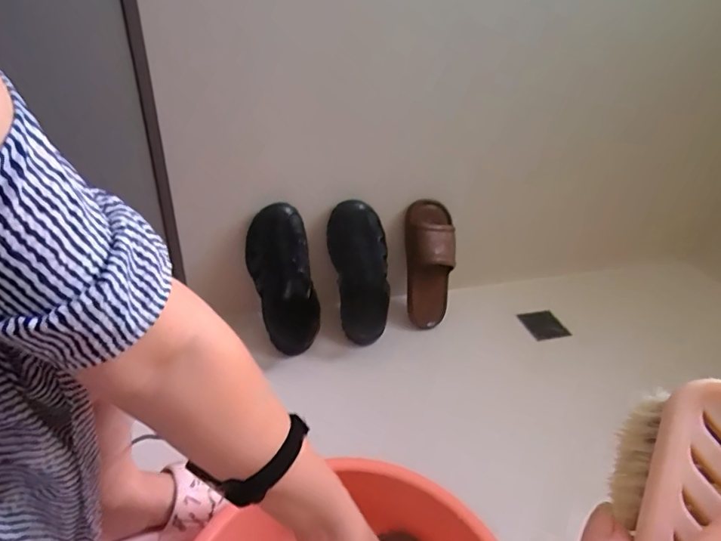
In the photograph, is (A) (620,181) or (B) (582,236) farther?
(B) (582,236)

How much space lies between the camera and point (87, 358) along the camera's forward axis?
0.931 feet

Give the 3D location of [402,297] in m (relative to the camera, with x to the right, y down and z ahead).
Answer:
(0.101, 0.065, 1.145)

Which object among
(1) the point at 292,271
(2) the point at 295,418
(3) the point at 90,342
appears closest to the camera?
(3) the point at 90,342

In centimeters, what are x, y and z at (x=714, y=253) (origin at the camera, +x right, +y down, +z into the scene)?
(79.5, -3.8, 105.9)

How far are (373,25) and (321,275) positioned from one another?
732 mm

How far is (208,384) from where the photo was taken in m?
0.334

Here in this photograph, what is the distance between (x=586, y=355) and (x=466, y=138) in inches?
20.90

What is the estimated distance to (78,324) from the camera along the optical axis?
25.7 cm

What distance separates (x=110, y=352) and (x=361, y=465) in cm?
41.4

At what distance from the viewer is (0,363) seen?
31.7cm

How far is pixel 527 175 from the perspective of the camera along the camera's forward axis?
36.97 inches

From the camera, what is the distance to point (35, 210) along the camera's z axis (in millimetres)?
231

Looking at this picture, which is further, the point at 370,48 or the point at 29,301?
the point at 370,48

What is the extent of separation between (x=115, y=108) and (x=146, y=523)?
0.583 metres

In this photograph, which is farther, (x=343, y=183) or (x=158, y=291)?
(x=343, y=183)

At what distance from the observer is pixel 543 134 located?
773mm

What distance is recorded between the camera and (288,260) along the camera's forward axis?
901 millimetres

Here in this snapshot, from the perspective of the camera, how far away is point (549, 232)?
3.687ft

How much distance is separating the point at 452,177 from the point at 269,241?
44.1 centimetres

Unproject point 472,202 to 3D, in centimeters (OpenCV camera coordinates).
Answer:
(26.2, -15.8, 110.6)

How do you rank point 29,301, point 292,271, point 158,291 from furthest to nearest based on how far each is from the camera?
point 292,271
point 158,291
point 29,301

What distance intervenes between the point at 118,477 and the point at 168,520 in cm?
10.0
